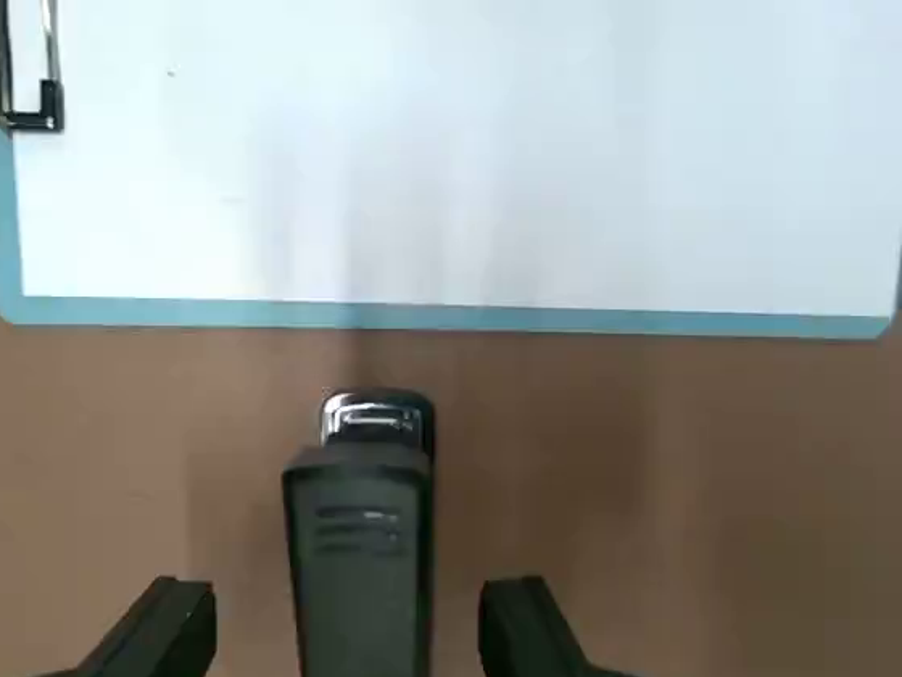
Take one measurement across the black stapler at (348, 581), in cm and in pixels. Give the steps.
Actual size: about 3.4 cm
Opposite edges: (292, 581), (432, 581)
Size in the image = 432 - 292 = 140 px
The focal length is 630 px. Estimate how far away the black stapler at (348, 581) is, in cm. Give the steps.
Depth = focal length * actual size / size in the image = 630 * 3.4 / 140 = 15.3 cm
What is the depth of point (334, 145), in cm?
20.7
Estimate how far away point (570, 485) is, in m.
0.220
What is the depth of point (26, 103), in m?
0.205
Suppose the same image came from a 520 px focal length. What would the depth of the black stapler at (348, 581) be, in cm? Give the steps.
Depth = focal length * actual size / size in the image = 520 * 3.4 / 140 = 12.6 cm
